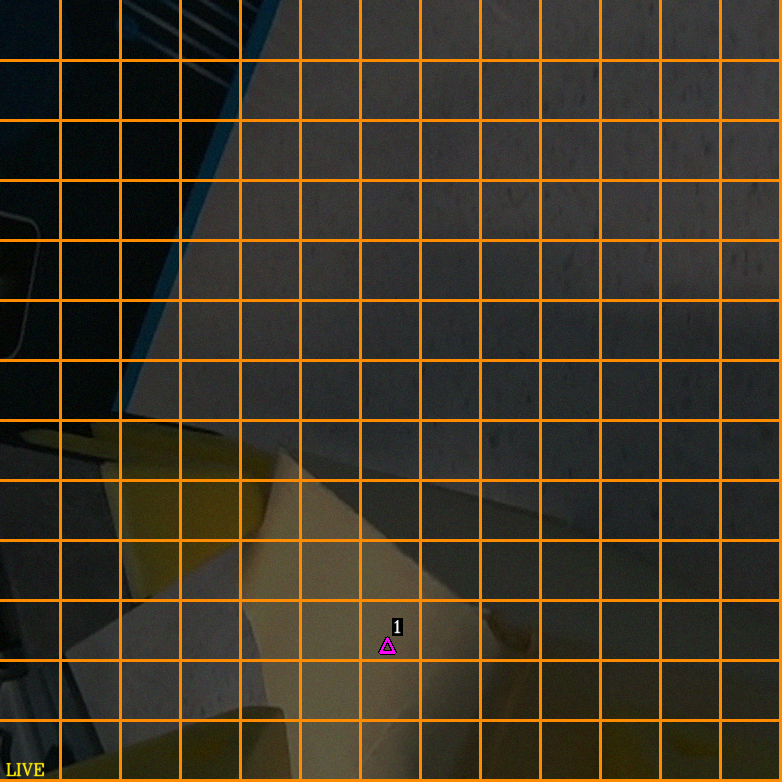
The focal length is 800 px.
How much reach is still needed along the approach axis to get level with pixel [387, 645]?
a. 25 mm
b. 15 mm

a

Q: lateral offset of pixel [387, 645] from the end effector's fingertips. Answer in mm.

8 mm left

